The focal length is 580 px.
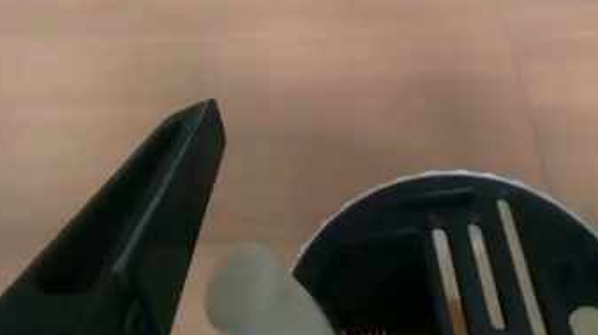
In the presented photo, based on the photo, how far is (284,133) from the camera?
1.583 ft

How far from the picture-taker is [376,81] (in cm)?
50.9

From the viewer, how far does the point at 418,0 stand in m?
0.558

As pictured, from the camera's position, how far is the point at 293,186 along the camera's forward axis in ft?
1.504

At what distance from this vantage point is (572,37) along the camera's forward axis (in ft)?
1.762

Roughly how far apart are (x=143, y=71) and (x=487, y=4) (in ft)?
1.104

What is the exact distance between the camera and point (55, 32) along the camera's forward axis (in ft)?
1.762

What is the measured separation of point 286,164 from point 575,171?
0.811ft

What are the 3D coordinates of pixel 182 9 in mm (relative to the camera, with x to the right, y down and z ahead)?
(-106, -148, 551)

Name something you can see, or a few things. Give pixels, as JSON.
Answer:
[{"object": "white handle", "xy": [265, 320]}]

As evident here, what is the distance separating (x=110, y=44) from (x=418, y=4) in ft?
0.947

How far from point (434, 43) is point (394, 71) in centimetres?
5.5

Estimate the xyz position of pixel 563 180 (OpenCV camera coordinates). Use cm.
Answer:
(22.6, 1.2, 46.0)

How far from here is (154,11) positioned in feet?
1.804

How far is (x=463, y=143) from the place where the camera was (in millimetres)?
477
